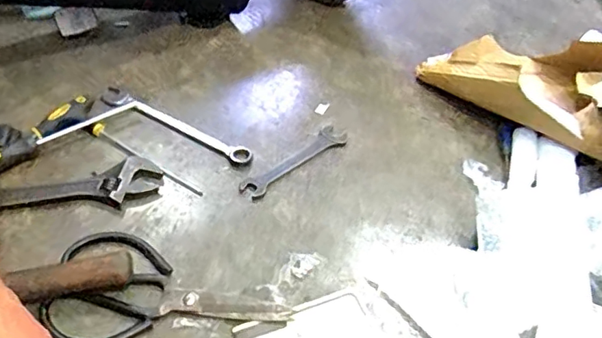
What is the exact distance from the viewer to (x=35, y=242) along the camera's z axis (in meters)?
0.538

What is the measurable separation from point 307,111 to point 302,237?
199 millimetres

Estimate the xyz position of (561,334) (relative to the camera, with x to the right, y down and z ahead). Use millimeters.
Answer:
(242, 153, 512)

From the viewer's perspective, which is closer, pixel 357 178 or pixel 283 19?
pixel 357 178

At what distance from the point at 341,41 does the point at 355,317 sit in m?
0.446

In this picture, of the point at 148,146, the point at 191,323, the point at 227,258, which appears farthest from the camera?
the point at 148,146

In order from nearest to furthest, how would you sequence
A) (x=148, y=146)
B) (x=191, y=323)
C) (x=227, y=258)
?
(x=191, y=323)
(x=227, y=258)
(x=148, y=146)

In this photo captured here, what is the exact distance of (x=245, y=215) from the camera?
1.964ft

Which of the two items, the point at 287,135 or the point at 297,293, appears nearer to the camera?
the point at 297,293

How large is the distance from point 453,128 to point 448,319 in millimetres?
290

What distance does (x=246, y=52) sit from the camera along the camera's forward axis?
0.795 meters

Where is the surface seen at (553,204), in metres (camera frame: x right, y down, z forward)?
(0.252, 0.036, 0.551)

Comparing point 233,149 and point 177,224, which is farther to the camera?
point 233,149

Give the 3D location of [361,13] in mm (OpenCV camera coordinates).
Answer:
(98, -252, 882)

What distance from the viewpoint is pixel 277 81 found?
75.9 cm

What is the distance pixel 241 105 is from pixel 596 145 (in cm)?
43.0

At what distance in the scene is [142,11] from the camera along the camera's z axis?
2.565 ft

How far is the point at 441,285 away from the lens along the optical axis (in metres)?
0.552

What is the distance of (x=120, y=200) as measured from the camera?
0.567 meters

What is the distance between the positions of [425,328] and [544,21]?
0.634 m

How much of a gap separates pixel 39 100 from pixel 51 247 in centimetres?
21.8

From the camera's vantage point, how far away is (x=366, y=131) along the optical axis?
71.3 centimetres

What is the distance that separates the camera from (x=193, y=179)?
618 mm
